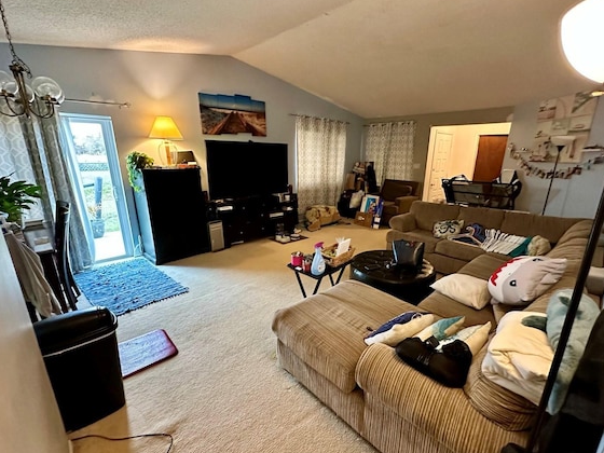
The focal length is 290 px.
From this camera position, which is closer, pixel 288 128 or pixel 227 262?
pixel 227 262

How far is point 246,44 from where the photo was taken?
145 inches

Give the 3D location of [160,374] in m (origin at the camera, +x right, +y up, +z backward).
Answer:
(-0.91, -0.96, -1.87)

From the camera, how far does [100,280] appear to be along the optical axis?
10.6ft

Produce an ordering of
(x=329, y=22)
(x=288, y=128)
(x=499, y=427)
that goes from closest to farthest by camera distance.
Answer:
(x=499, y=427) → (x=329, y=22) → (x=288, y=128)

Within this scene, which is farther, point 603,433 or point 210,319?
point 210,319

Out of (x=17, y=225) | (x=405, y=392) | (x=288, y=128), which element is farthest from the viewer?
(x=288, y=128)

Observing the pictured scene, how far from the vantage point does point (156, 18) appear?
262 cm

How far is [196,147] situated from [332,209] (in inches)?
104

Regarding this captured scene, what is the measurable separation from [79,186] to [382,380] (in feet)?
12.9

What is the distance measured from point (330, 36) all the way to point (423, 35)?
1.00 metres

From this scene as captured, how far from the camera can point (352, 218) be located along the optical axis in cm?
608

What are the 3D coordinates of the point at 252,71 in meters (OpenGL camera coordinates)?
(-0.74, 2.39, -4.56)

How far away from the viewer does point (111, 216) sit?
12.6 feet

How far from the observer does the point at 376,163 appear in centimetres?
626

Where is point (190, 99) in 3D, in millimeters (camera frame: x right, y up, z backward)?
(-1503, 1717, -4043)

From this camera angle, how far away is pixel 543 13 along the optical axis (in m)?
2.38

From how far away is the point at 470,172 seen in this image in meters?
6.54

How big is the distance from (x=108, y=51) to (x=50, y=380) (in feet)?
11.5

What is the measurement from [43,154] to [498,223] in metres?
5.06

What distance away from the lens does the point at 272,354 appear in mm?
2011

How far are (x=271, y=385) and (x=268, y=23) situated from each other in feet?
10.8
